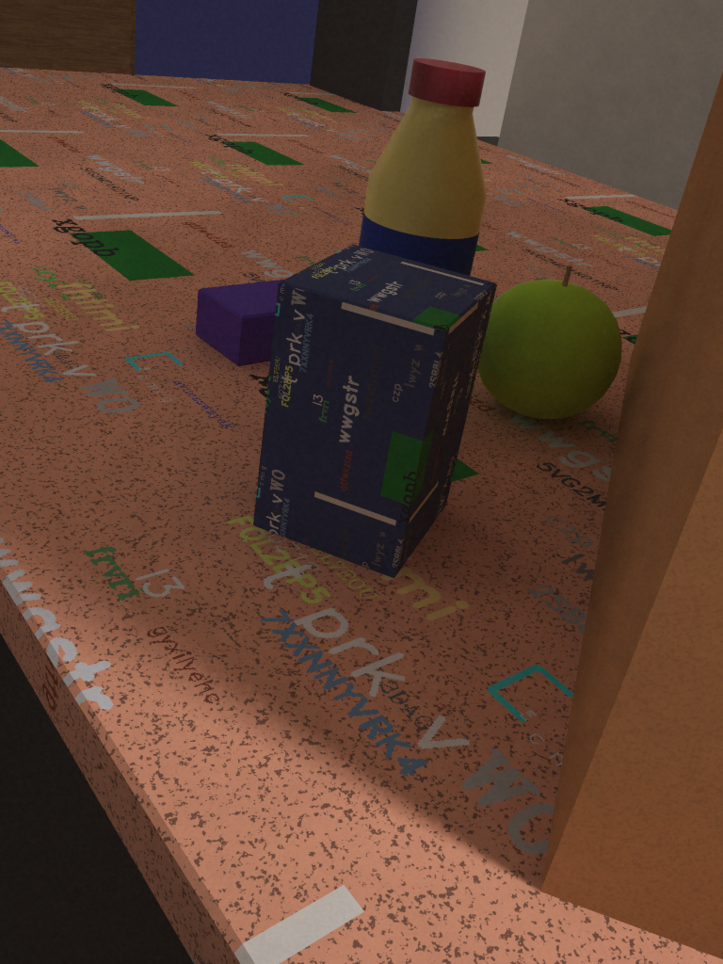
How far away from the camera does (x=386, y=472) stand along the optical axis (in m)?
0.312

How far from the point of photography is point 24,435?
1.241 feet

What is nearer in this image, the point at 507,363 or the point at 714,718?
the point at 714,718

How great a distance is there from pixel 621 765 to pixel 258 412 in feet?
0.876

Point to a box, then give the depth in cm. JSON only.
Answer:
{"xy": [367, 403], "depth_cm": 30.3}

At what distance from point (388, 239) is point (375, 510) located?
5.16 inches

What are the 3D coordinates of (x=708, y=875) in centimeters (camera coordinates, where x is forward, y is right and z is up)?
(20.8, 7.9, -9.0)

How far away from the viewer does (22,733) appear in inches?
48.03

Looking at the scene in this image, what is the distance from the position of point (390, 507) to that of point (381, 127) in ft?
3.126

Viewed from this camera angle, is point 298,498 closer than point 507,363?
Yes

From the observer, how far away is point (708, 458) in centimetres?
16.6

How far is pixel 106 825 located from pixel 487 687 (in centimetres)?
97.1

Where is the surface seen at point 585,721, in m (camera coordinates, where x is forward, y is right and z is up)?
(0.238, 0.059, -0.063)

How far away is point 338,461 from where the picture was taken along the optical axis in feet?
1.042

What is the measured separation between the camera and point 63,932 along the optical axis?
0.995 m

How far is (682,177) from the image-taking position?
173.85 inches

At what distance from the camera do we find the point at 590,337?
0.427 m

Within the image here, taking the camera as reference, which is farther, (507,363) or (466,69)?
(507,363)
